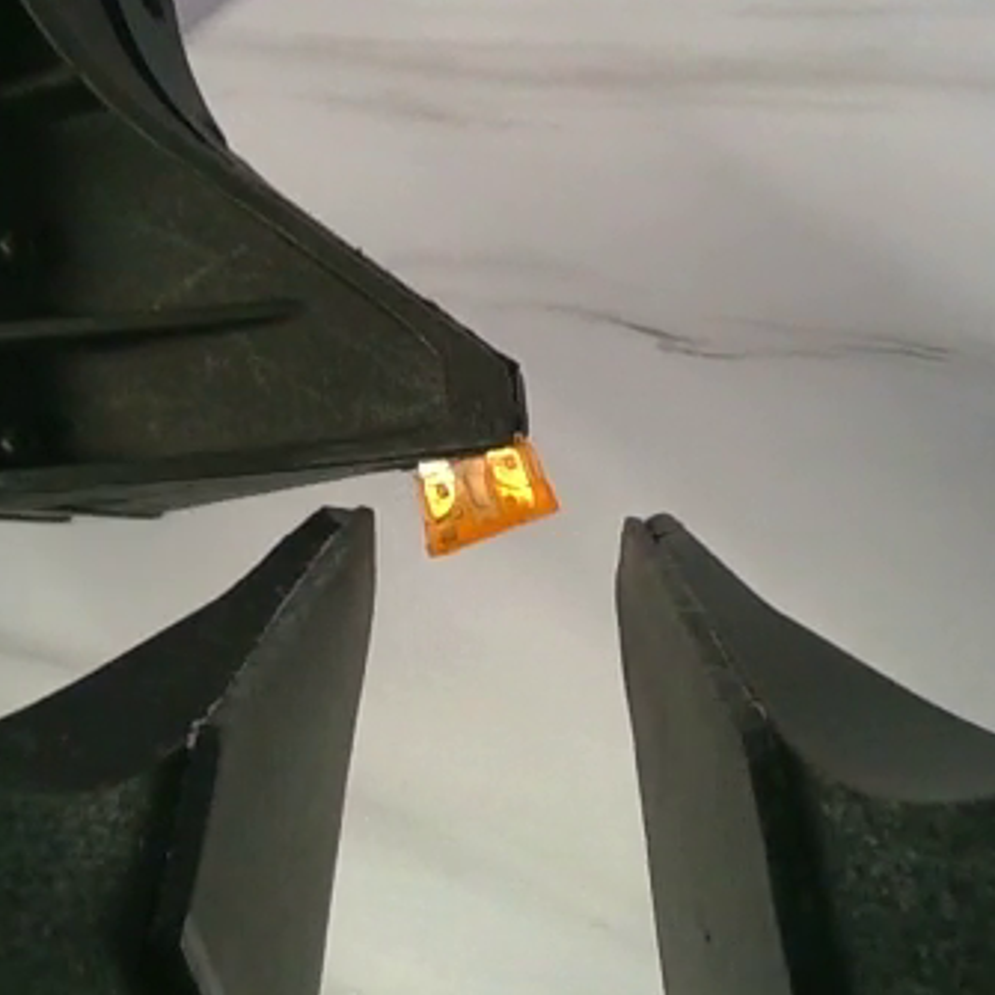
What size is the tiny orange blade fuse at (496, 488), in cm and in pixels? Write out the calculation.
Physical span: about 1.8 cm
Opposite edges: (423, 513), (544, 473)
Apparent span = sqrt((544 - 423)^2 + (513 - 473)^2) = 127 px
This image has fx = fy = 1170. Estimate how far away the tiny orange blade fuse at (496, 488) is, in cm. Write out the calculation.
Distance = focal length * physical span / apparent span = 1170 * 1.8 / 127 = 16.6 cm
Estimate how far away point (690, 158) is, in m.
0.440
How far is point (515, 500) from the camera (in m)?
0.157
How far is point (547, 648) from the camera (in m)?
0.349
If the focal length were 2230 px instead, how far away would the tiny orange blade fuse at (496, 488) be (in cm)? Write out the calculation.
Distance = focal length * physical span / apparent span = 2230 * 1.8 / 127 = 31.6 cm
